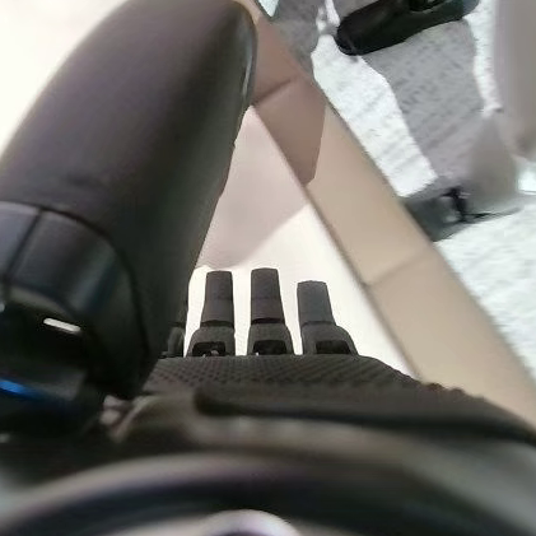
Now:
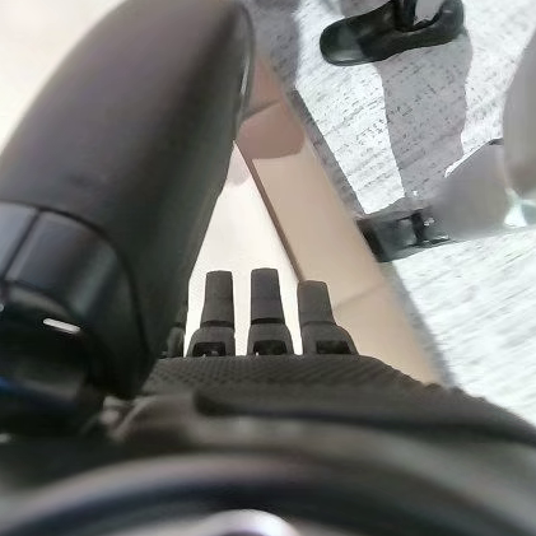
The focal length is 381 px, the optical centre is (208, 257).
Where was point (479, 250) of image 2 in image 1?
[528, 221]
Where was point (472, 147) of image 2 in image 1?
hidden
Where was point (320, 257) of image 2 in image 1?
[358, 228]
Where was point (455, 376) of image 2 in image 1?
[523, 359]
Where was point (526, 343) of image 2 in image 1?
out of view
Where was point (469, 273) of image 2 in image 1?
[522, 246]
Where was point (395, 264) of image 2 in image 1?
[439, 245]
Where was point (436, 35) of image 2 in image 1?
[453, 9]
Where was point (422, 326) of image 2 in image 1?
[478, 308]
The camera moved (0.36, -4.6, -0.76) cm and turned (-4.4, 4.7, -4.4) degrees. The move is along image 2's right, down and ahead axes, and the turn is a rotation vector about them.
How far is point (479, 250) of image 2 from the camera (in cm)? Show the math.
Same point in image 1: (528, 221)
Lens distortion: small
Without the rotation = (528, 221) rotated by (4.4, -4.7, 4.4) degrees = (483, 217)
Disparity in y = 217 − 250 = -33 px
Pixels from centre = 217 − 257 = -40 px
Depth = (focal length × move down − pixels from centre × move ahead) ÷ disparity = (381 × (-4.6) − (-40) × (-0.76)) ÷ (-33) = (-1752.6 − 30.4) ÷ (-33) = -1783 ÷ (-33) = 54.0 cm
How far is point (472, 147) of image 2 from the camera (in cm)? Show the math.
Same point in image 1: hidden, so can't triangulate
Depth ≈ 54.1 cm
